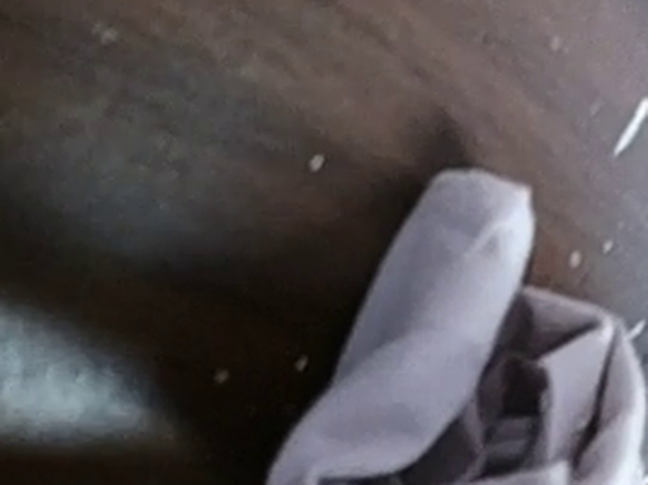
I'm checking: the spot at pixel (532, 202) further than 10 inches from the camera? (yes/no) No.
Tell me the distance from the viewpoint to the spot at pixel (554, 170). 4.6 inches.
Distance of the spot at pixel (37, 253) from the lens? 2.8 inches.
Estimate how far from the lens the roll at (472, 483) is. 3.5 inches.
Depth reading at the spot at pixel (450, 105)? 3.9 inches.
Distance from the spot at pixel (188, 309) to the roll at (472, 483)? 1.5 inches.
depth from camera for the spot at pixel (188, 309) 3.3 inches.
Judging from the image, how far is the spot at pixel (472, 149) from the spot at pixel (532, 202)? 0.7 inches.
